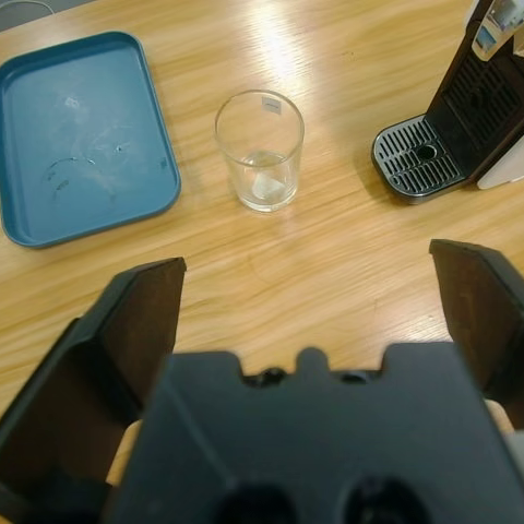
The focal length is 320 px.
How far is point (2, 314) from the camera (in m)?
0.293
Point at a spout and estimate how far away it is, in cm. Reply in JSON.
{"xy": [515, 23], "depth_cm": 19.5}
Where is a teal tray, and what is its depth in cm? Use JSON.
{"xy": [78, 137], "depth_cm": 33.9}
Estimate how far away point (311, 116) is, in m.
0.362
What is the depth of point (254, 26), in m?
0.389
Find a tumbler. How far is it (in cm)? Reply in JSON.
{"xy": [260, 150], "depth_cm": 34.6}
